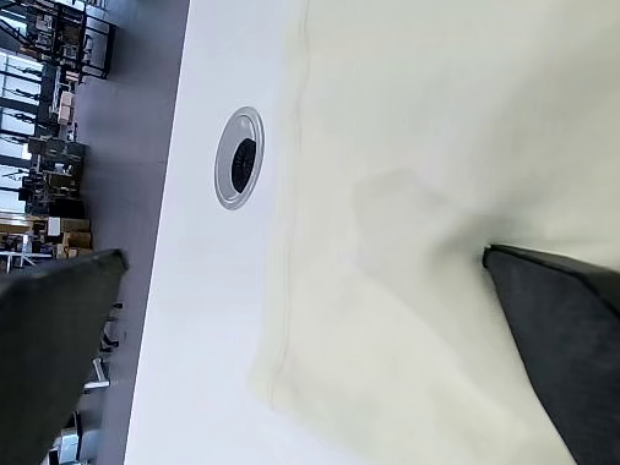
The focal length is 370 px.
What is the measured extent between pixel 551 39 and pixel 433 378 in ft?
0.316

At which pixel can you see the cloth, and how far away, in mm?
(494, 102), 100 mm

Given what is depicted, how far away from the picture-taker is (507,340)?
90mm

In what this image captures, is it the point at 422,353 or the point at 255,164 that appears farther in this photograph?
the point at 255,164

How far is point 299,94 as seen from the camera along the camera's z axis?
0.196 meters

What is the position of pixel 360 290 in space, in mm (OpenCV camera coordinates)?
(19, 21, 134)

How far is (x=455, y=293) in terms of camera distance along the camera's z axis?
0.102m

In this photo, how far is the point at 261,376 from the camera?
0.647 ft

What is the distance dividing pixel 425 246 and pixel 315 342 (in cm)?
7.0

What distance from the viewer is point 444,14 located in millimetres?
120

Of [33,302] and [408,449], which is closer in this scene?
[33,302]

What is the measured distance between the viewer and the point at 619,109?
80 millimetres

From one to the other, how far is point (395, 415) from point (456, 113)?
9.6 centimetres

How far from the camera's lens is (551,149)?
87 millimetres

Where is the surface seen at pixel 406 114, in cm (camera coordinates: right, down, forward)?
(3.2, -4.0, 12.5)

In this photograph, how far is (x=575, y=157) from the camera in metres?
0.084

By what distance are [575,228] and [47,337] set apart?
112mm
